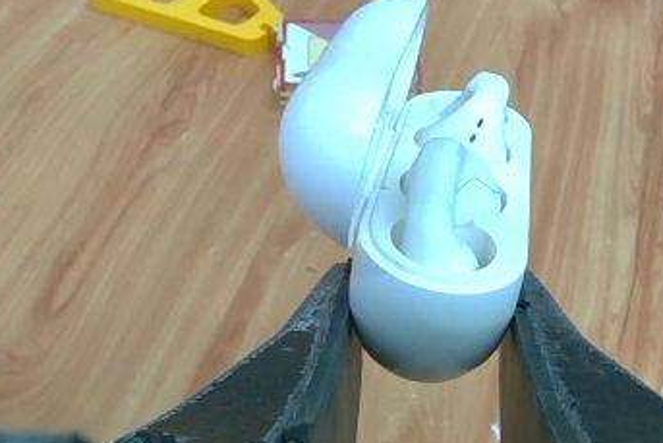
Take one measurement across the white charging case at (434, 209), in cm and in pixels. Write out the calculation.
Real size ≈ 5.2 cm
Opposite edges: (345, 22), (498, 344)
Size in the image = sqrt((498 - 345)^2 + (344 - 22)^2) = 357 px
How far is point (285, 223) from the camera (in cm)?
48.0
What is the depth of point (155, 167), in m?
0.497
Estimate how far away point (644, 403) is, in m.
0.086
